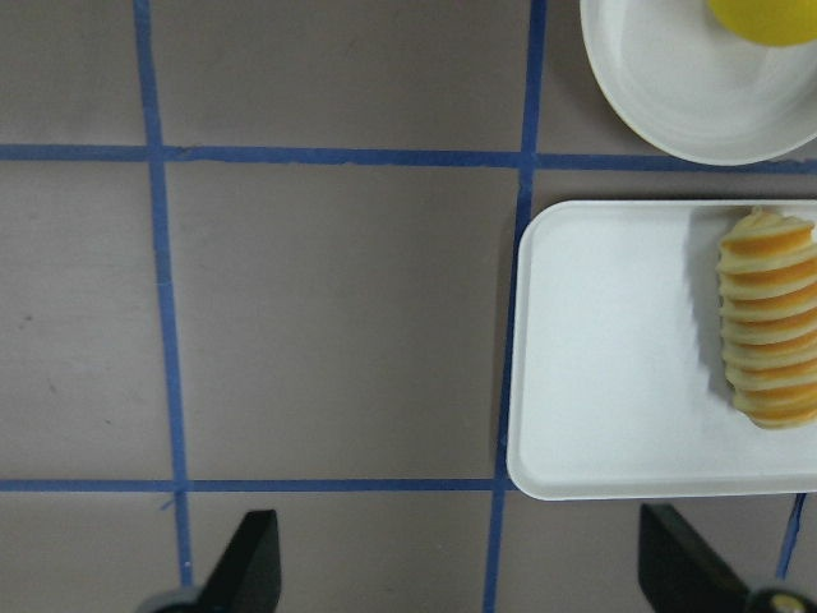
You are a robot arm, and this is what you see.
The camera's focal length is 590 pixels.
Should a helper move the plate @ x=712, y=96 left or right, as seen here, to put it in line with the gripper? left
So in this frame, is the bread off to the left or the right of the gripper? right
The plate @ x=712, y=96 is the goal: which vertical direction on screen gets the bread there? up
